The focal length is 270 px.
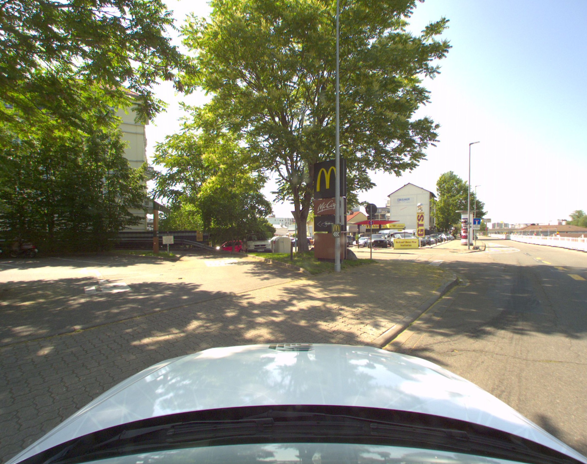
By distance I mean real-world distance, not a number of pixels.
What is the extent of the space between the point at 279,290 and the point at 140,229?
81.2 feet

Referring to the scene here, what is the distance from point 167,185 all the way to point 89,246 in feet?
21.3

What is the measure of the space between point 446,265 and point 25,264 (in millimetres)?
19748

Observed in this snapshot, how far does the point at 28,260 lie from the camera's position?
44.7ft

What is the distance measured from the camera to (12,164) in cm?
566

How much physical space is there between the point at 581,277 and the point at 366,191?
7.96 metres

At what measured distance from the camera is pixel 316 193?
1199 cm

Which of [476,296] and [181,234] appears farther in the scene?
[181,234]

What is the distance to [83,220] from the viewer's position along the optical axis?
54.4 feet

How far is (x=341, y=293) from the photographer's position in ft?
20.9

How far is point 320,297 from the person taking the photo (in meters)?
6.04

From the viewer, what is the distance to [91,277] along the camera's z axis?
28.6ft

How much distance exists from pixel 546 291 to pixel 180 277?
10.4m

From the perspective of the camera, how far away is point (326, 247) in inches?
461

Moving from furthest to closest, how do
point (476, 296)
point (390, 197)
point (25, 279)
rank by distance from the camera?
point (390, 197), point (25, 279), point (476, 296)

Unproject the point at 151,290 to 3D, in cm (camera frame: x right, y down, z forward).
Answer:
(-346, 141, 642)

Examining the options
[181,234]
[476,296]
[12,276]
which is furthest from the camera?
[181,234]

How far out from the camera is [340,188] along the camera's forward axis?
11.3 meters

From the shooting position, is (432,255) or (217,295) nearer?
(217,295)

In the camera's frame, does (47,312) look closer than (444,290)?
Yes

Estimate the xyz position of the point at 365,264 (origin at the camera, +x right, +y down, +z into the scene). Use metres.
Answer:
(3.19, 1.46, 12.06)

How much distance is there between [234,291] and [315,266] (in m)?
4.11

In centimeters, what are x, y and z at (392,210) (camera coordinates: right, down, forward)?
(2778, -588, 7645)
